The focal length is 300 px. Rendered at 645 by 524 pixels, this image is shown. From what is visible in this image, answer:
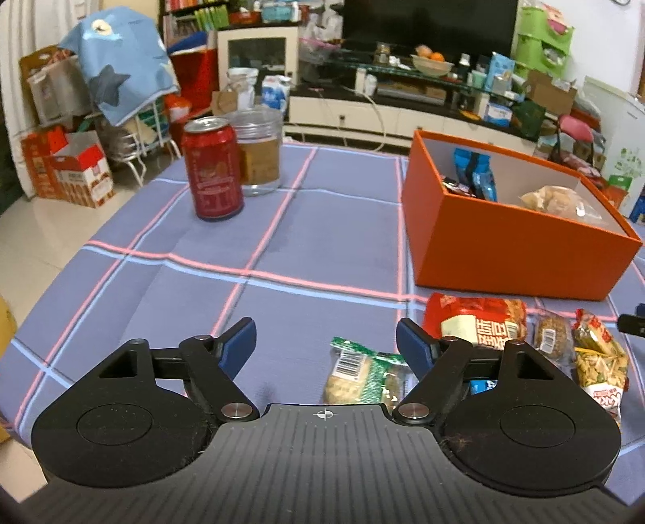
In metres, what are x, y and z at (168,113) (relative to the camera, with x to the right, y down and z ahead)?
(-0.874, -0.756, 1.342)

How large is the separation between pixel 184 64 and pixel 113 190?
32.30 inches

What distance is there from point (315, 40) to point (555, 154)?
1398mm

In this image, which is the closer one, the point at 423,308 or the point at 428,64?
the point at 423,308

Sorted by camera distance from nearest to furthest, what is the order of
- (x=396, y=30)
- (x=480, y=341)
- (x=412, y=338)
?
(x=412, y=338) < (x=480, y=341) < (x=396, y=30)

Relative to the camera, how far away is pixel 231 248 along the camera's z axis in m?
0.313

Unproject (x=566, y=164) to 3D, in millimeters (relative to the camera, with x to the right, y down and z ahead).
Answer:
(1172, -436, 1096)

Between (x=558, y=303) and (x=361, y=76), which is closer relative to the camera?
(x=558, y=303)

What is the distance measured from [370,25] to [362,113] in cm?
60.2

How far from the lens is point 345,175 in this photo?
17.76 inches

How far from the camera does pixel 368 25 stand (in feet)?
4.470

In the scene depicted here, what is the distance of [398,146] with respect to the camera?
1518mm

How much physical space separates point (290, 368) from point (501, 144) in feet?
5.374

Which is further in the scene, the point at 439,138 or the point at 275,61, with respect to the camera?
the point at 275,61

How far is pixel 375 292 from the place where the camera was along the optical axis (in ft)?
0.915

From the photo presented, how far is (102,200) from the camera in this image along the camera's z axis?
108.0 cm

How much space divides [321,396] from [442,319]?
11.5 cm

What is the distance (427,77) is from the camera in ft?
4.323

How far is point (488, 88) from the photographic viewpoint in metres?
1.270

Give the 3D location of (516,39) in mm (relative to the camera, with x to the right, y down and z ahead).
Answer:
(1265, -1443, 1347)

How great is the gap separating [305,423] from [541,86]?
193.6 cm

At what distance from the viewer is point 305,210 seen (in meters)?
0.374

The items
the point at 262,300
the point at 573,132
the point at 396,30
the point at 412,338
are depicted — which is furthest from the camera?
the point at 396,30
